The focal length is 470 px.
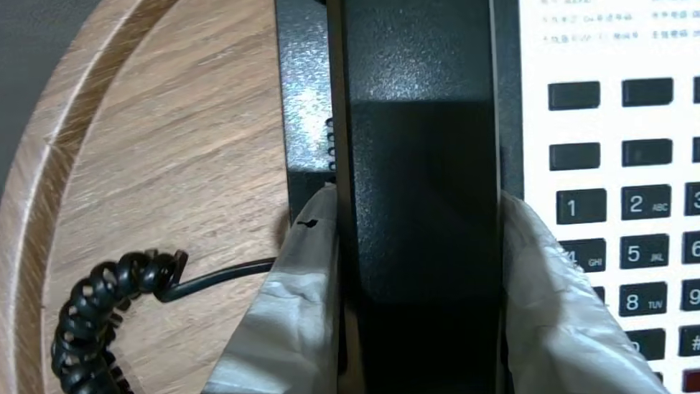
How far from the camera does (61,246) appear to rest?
0.177 m

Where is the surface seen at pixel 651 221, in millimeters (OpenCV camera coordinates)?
(92, 7, 135)

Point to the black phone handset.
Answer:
(418, 141)

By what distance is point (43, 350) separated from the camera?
0.174 meters

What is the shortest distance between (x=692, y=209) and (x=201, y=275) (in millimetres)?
167

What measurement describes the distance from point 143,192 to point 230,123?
0.137 ft

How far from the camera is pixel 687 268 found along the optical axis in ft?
0.445

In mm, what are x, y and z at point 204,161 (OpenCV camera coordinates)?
(-54, -13, 179)

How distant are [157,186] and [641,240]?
6.57 inches

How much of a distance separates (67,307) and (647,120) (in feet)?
0.676

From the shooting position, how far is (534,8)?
0.133 meters

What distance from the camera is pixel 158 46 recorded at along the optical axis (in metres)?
0.179

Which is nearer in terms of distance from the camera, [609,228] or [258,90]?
[609,228]

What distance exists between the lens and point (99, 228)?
0.177 metres

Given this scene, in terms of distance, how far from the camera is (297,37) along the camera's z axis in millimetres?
143

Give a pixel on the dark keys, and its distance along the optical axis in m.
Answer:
(638, 206), 0.135 m

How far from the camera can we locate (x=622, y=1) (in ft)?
0.435

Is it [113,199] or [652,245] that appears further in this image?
[113,199]
